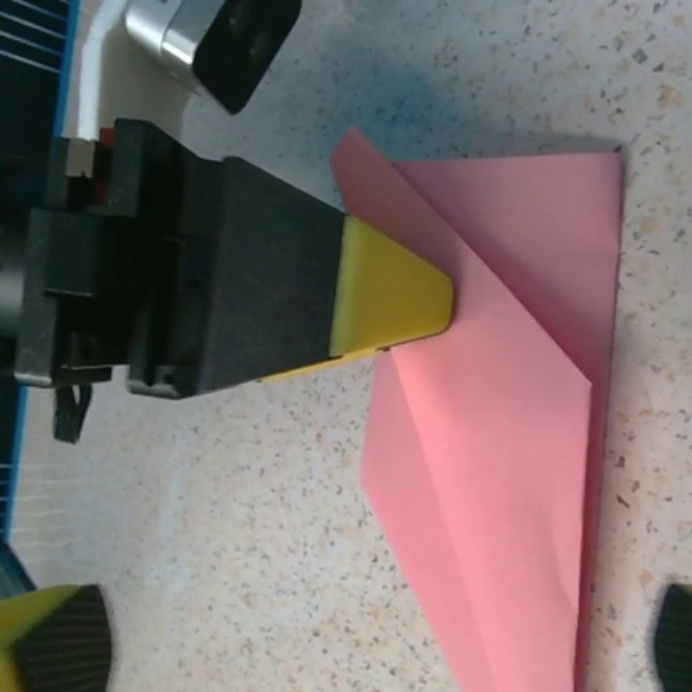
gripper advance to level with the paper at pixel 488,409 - 11.0 cm
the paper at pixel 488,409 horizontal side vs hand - right
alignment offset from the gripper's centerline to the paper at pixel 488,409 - 3.4 cm right, then 2.8 cm down
